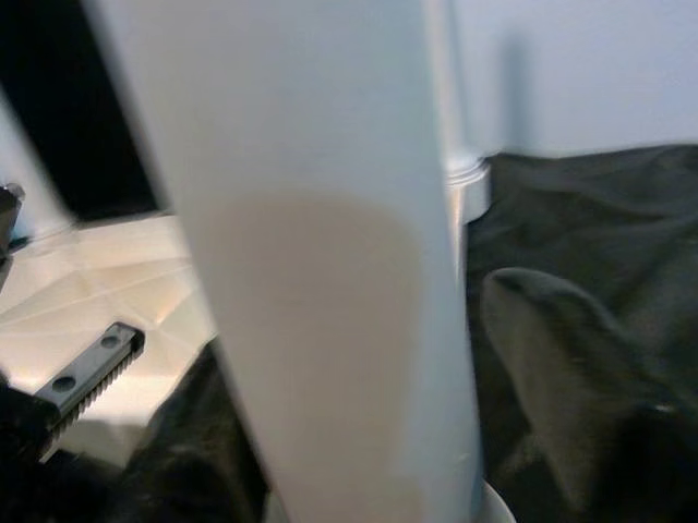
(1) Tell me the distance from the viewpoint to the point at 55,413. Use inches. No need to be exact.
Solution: 6 inches.
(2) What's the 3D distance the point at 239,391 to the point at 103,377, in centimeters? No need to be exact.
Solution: 13 centimeters.
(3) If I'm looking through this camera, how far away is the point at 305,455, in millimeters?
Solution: 62 millimeters.
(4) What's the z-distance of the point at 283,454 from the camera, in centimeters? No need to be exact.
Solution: 6 centimeters.
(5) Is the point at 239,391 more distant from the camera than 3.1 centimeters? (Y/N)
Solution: Y.
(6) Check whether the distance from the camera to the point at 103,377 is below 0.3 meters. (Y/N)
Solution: Y.
